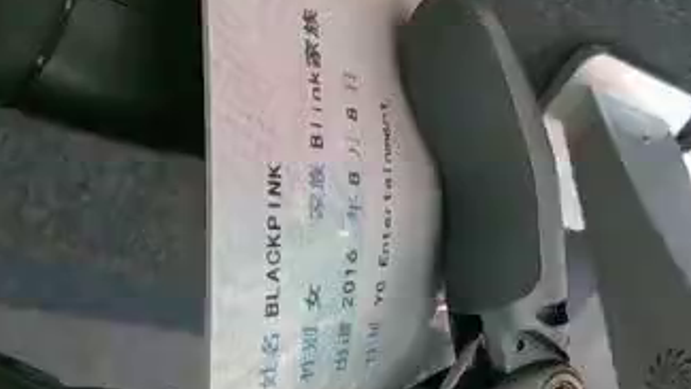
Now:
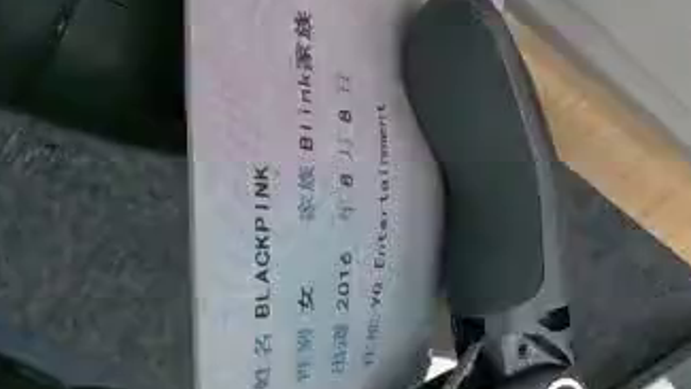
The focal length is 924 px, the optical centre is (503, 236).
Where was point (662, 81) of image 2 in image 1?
out of view
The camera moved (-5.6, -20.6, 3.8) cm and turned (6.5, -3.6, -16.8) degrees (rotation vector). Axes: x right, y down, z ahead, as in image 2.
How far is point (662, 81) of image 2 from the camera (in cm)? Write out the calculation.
In image 1: out of view, so can't triangulate
Depth: about 15.1 cm
